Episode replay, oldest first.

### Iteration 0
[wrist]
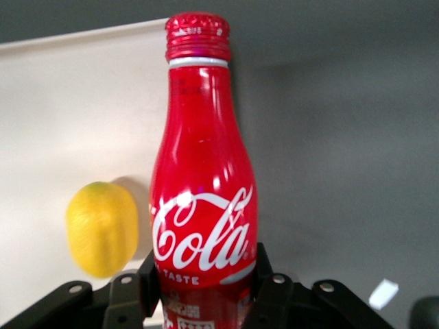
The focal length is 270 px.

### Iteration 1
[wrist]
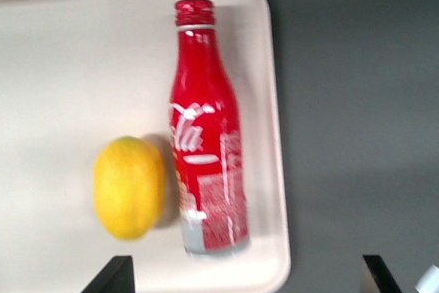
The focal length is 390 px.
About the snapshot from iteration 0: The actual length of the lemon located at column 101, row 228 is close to 3 inches.
